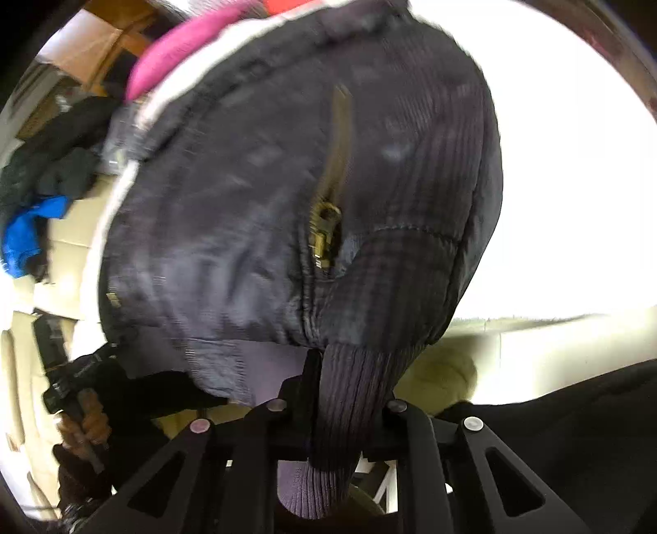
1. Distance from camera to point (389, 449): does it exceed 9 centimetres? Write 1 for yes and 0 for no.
0
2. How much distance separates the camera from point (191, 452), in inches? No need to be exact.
It's about 2 inches away.
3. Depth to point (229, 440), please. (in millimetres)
Looks like 64 millimetres.
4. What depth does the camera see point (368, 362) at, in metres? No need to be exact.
It's 0.08 metres away.
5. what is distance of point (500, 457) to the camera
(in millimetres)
Approximately 48 millimetres.
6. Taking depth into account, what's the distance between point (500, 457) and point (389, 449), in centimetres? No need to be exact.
Estimated: 4 centimetres.
